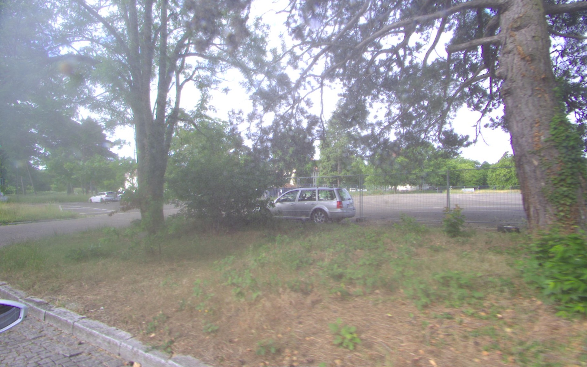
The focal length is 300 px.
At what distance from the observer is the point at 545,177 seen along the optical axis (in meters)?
4.42

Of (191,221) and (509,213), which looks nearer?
(191,221)

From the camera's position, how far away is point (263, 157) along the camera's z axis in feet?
28.1

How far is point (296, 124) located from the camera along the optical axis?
892 cm

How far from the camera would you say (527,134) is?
4672mm

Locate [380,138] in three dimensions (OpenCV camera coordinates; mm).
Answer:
(3834, -2153, 13282)

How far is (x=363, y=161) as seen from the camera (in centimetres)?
1256

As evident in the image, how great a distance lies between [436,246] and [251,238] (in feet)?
15.0

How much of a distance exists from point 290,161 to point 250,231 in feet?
8.23

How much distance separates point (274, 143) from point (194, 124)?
3.85 metres

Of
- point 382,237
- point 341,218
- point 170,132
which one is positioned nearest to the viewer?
point 382,237

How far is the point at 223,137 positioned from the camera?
10475 mm

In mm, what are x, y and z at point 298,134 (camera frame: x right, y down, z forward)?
(151, -1626, 9231)

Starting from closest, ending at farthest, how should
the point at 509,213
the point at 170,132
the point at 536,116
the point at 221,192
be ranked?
the point at 536,116 < the point at 221,192 < the point at 170,132 < the point at 509,213

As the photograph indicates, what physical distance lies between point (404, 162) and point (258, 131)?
632 cm

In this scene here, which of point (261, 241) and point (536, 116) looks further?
point (261, 241)

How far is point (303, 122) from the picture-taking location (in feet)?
28.1

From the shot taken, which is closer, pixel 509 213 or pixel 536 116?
pixel 536 116

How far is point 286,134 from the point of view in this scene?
934 cm

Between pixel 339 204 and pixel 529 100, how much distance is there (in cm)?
685

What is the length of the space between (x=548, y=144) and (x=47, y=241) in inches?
418

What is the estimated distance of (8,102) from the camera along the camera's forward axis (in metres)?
6.82

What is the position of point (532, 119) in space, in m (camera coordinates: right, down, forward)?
(3.68, -1.03, 4.62)
